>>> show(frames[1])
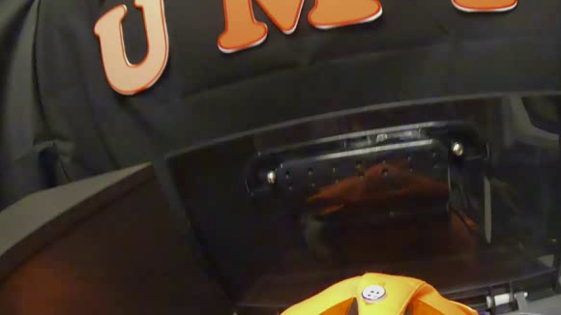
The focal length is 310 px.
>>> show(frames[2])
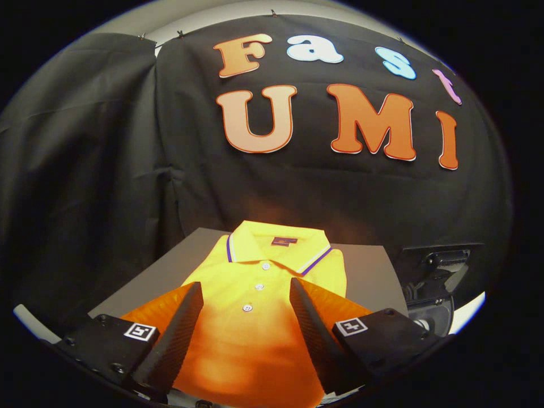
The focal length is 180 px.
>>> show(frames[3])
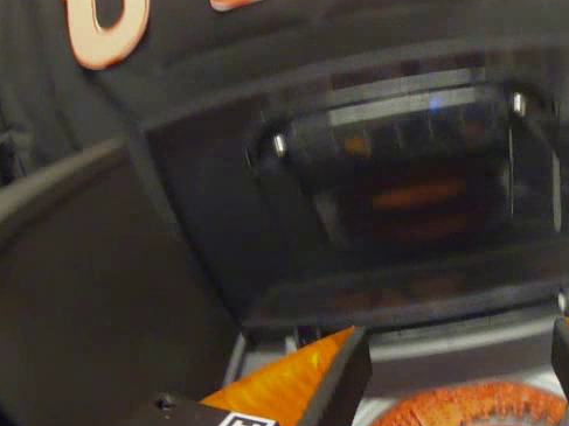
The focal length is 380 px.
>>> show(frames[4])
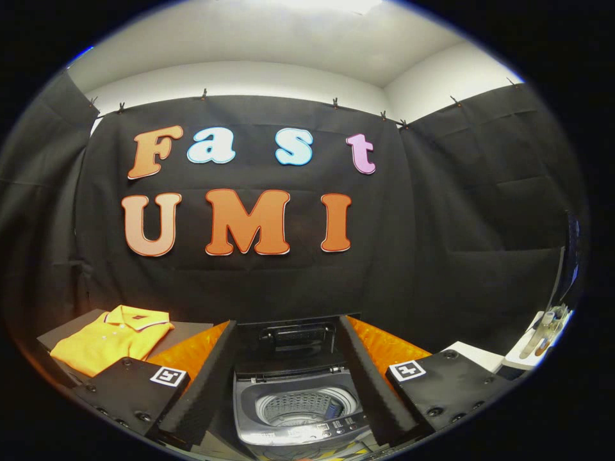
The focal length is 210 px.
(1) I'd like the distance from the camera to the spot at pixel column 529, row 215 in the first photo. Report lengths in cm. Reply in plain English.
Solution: Maybe 21.1 cm.
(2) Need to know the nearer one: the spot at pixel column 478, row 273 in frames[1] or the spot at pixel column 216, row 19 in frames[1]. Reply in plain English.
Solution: It looks like the spot at pixel column 478, row 273 in frames[1] is nearer.
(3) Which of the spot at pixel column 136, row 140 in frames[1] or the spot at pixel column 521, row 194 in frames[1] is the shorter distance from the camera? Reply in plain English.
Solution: Pretty sure it's the spot at pixel column 521, row 194 in frames[1].
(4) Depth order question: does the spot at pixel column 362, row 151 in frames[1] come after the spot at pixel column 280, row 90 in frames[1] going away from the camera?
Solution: no
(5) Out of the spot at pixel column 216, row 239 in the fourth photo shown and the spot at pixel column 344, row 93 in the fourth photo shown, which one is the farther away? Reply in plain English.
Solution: The spot at pixel column 344, row 93 in the fourth photo shown is further.
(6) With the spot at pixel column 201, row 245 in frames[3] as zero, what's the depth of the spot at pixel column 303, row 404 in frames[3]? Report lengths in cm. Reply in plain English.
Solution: I'd say -24.6 cm.
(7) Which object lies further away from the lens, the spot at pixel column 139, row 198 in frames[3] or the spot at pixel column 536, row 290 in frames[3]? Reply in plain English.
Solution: The farther one is the spot at pixel column 139, row 198 in frames[3].
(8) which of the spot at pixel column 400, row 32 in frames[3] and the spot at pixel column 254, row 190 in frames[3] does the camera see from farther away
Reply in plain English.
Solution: The spot at pixel column 400, row 32 in frames[3], by depth.
